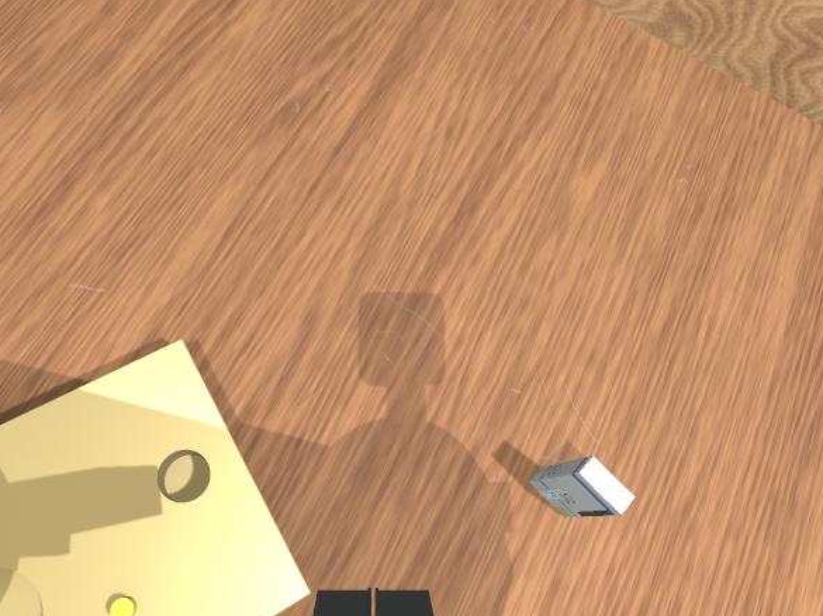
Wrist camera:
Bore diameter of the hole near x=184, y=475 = 1 inch
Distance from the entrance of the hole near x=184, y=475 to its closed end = 1 inch
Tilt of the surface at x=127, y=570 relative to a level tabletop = 0°
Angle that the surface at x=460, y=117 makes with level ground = 0°
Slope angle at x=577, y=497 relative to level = 90°
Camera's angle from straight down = 22°
